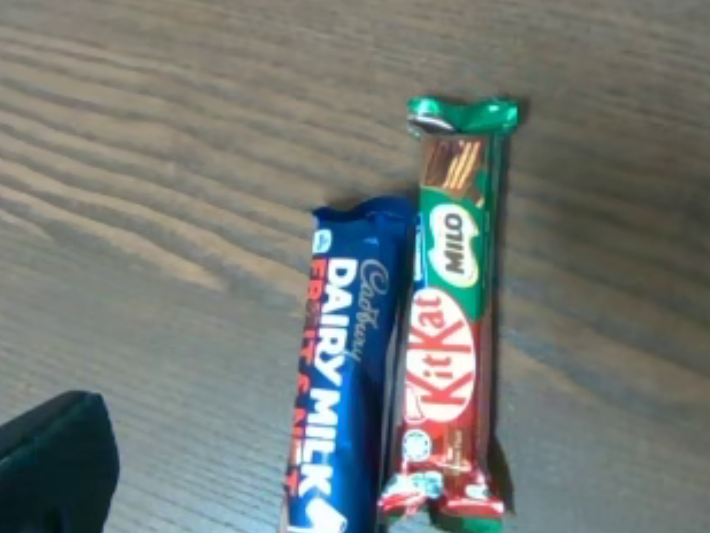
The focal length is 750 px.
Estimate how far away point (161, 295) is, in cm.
27.3
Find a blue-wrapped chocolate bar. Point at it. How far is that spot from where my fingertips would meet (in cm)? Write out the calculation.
Where the fingertips would meet: at (441, 436), depth ~ 9.5 cm
Blue-wrapped chocolate bar: at (364, 235), depth ~ 24.9 cm
Forward = object depth - fingertip depth = 24.9 - 9.5 = 15.4 cm
Right of the fingertips ~ -2.7 cm
Down from the fingertips ~ -1.3 cm
Straight-line distance = sqrt(forward**2 + right**2 + down**2) = sqrt(15.4**2 + (-2.7)**2 + (-1.3)**2) = 15.7 cm
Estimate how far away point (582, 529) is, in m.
0.232
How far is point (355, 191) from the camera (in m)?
0.276
